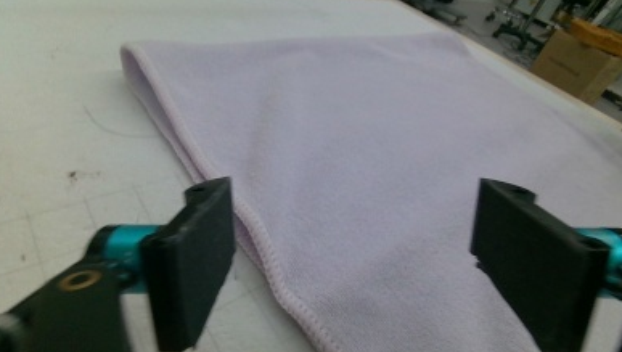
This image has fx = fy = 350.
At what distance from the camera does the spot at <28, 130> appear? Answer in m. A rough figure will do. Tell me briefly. Relative to the camera, the spot at <28, 130> sits at a depth of 0.17 meters.
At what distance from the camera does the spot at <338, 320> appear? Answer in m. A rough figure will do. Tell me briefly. Relative to the camera, the spot at <338, 320> sits at a depth of 0.14 meters.
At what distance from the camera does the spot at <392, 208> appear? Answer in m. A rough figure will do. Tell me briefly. Relative to the camera, the spot at <392, 208> sits at a depth of 0.19 meters.
